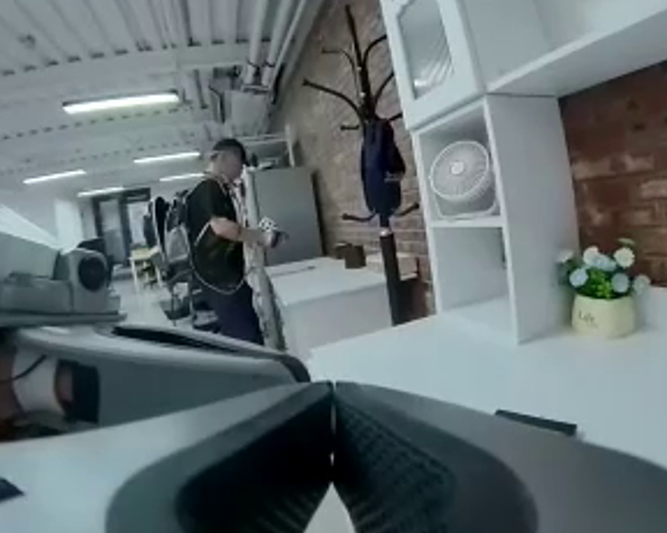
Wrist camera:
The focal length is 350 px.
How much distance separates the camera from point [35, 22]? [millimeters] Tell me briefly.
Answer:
Relative to the camera, point [35, 22] sits at a depth of 1877 mm.
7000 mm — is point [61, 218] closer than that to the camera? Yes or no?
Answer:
yes
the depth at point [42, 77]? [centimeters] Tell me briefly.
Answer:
Looking through the camera, point [42, 77] is about 254.1 cm away.
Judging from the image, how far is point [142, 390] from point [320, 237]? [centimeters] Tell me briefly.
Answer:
The vector from point [142, 390] to point [320, 237] has a length of 299.9 cm.
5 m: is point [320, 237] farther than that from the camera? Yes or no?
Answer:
no
